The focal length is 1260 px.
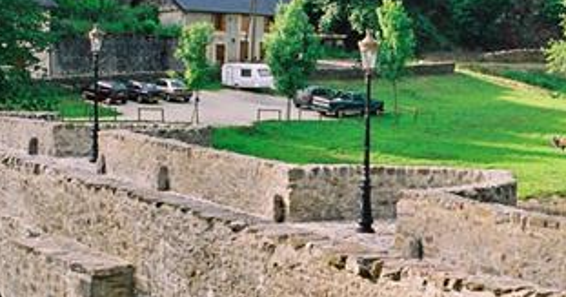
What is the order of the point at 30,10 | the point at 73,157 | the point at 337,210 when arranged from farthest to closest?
the point at 30,10 > the point at 73,157 > the point at 337,210

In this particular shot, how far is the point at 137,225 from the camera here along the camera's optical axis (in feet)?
43.8

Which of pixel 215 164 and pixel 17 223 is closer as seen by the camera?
pixel 17 223

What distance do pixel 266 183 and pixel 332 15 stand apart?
56.8 m

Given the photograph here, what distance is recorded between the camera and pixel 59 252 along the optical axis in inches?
567

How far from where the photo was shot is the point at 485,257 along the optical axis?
15.2 meters

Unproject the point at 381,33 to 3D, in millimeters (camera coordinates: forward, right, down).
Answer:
(61904, 4819, -5618)

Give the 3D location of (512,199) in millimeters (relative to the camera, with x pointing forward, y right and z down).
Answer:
(18950, 3471, 771)

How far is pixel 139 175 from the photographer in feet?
82.3

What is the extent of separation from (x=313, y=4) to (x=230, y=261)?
6806cm

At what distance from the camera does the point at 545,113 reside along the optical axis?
55.8 m

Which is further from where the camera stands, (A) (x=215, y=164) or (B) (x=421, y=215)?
(A) (x=215, y=164)

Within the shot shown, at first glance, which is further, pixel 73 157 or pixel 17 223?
pixel 73 157

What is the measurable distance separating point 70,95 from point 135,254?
4184 centimetres

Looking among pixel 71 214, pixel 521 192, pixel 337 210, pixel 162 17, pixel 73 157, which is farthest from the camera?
pixel 162 17

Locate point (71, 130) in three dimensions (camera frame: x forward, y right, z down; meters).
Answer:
(29.50, -4.81, -0.41)

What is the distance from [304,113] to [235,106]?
3.55 m

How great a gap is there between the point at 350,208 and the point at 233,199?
2.08m

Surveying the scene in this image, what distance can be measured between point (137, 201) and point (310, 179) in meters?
7.36

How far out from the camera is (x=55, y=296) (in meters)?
14.2

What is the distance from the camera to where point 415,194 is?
16979mm

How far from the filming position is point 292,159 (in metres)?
42.3

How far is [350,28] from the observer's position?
256ft
